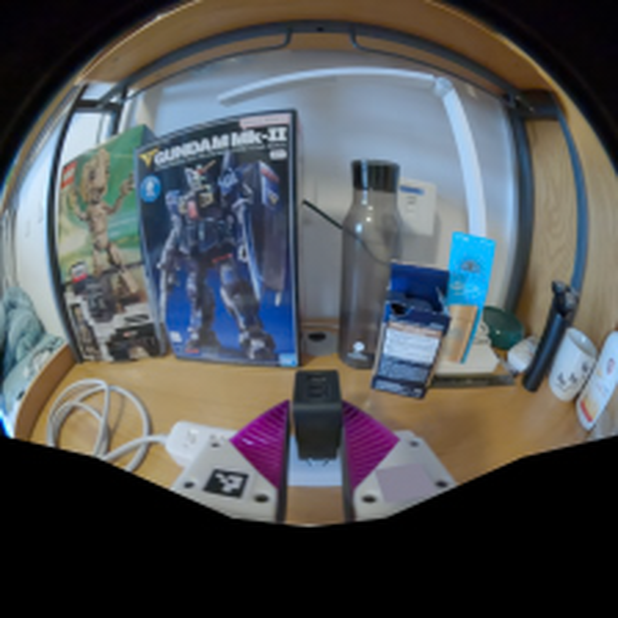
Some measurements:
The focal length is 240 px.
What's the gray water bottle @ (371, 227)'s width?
4.8 centimetres

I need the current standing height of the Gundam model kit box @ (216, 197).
29.1 centimetres

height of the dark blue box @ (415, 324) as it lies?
13.9 centimetres

